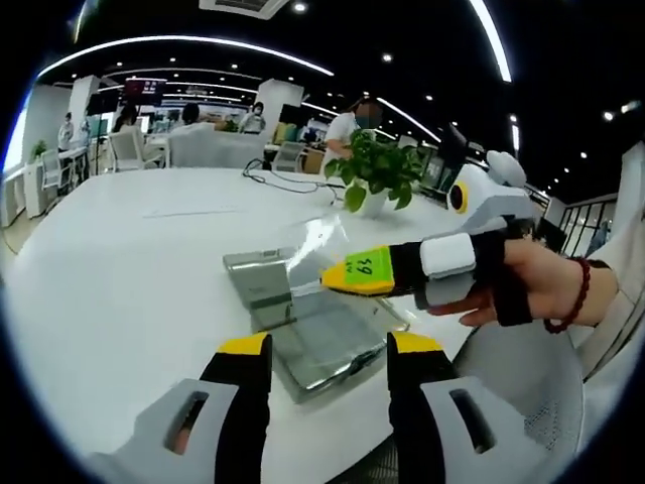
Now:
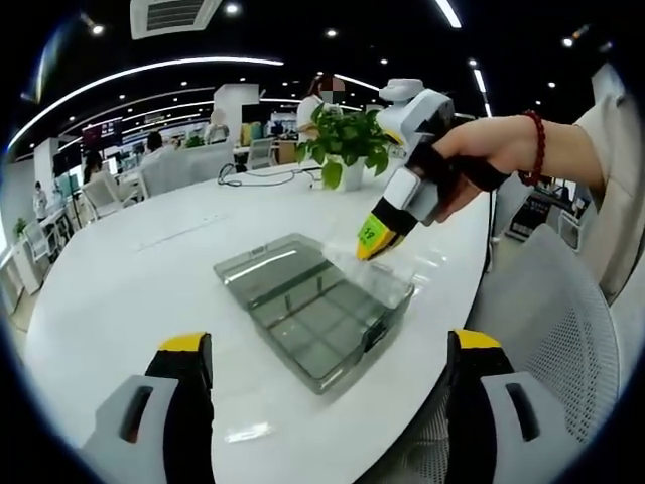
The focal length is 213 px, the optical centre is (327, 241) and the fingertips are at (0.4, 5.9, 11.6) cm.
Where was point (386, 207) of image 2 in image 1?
[409, 257]
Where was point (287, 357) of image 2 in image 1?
[278, 361]
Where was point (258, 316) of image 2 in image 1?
[258, 316]
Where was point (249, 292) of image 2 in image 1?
[253, 292]
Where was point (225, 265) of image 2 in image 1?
[235, 259]
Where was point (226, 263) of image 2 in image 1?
[236, 257]
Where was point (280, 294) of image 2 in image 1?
[283, 302]
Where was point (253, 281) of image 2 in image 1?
[259, 282]
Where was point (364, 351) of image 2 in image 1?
[350, 374]
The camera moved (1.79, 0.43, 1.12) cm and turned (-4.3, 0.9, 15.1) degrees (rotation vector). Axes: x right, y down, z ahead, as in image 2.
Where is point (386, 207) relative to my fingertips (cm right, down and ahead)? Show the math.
In image 1: (409, 257)
Lens distortion: too large to triangulate
Depth ≈ 17.3 cm
Right of the camera ≈ 5.0 cm
Down from the camera ≈ -2.9 cm
From the fingertips = (right, down, depth) - fingertips = (5.0, -2.9, 17.3) - (0.4, 5.9, 11.6) = (4.6, -8.8, 5.7) cm
Between the fingers? no
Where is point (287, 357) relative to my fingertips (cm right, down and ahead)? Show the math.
In image 1: (278, 361)
Lens distortion: too large to triangulate
Depth ≈ 16.2 cm
Right of the camera ≈ -3.4 cm
Down from the camera ≈ 10.0 cm
From the fingertips = (right, down, depth) - fingertips = (-3.4, 10.0, 16.2) - (0.4, 5.9, 11.6) = (-3.8, 4.1, 4.6) cm
Between the fingers? no
